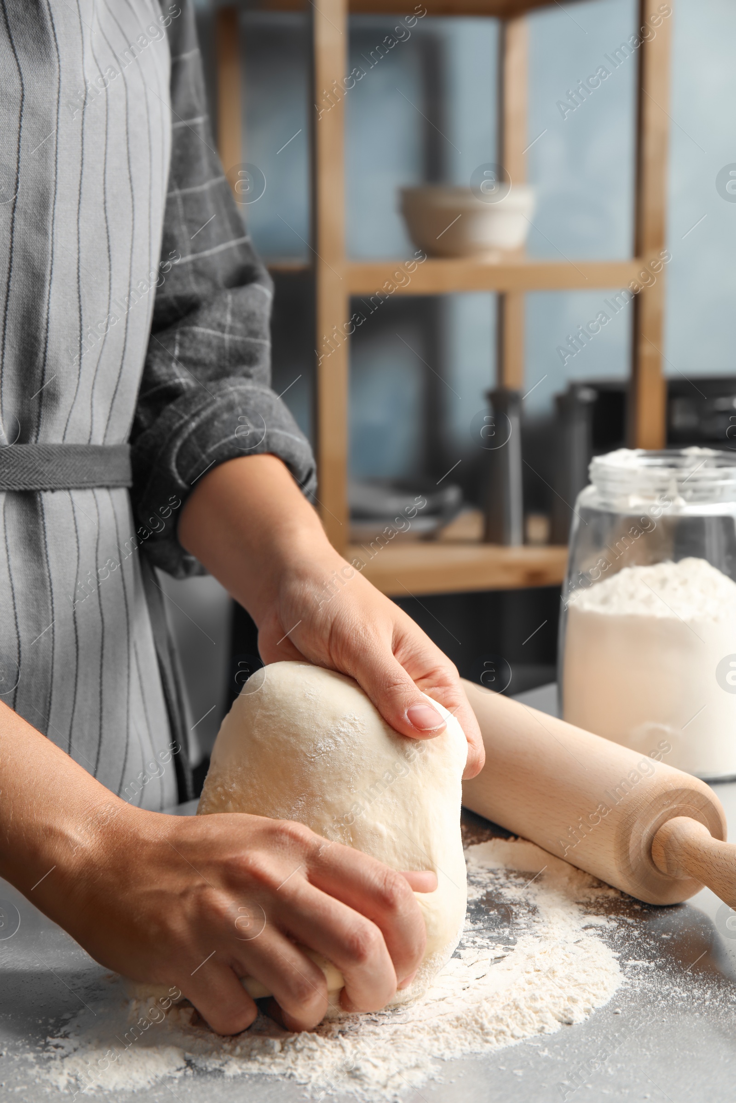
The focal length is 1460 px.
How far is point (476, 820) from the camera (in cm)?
100.4
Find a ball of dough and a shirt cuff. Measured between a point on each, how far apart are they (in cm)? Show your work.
Ball of dough: at (350, 782), depth ≈ 86.3 cm
Shirt cuff: at (200, 451), depth ≈ 102.4 cm
Offset in the image plane ≈ 23.3 cm
Depth offset = 102.4 − 86.3 = 16.1 cm
Total distance = √(offset in the image plane² + depth offset²) = √(23.3² + 16.1²) = 28.3 cm
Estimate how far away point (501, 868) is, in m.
0.953
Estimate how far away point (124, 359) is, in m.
1.022
